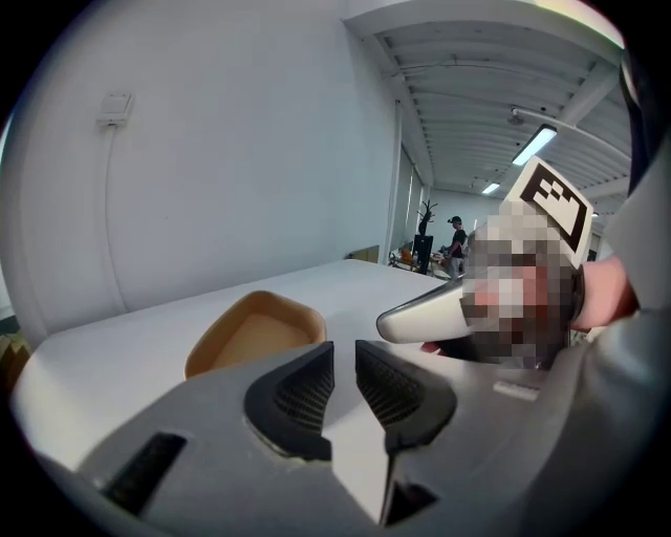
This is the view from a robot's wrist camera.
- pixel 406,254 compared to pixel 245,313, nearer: Pixel 245,313.
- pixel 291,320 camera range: 22.5 cm.
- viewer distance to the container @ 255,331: 19.6 cm.
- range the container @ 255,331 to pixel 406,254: 268.4 cm.
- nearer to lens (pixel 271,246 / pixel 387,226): Pixel 271,246.
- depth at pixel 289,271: 68.4 cm.
